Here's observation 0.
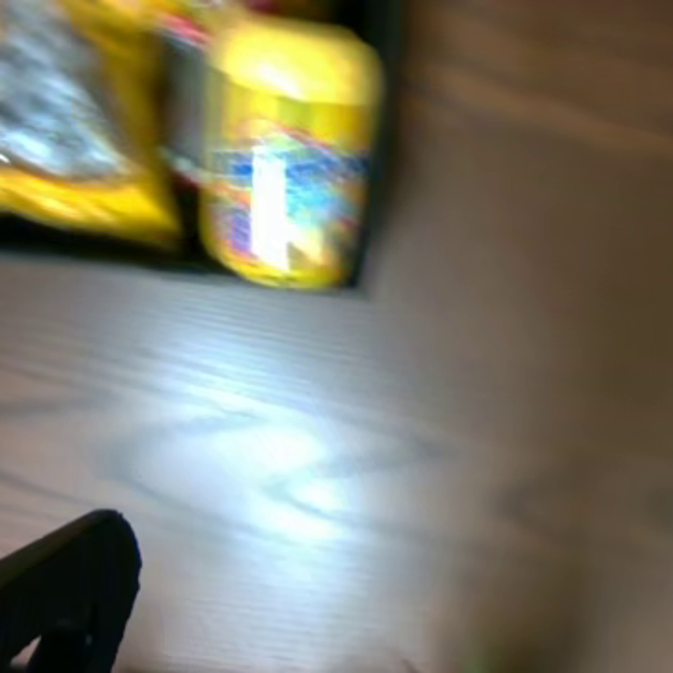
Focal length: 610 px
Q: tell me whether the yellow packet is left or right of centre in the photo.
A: left
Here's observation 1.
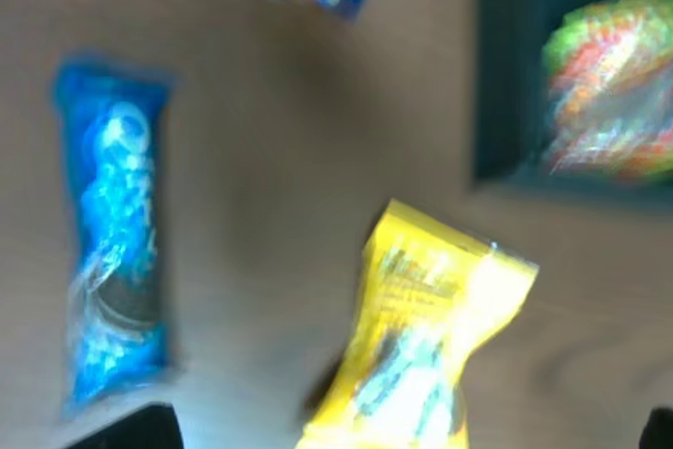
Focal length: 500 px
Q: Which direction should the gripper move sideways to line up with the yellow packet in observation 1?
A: right
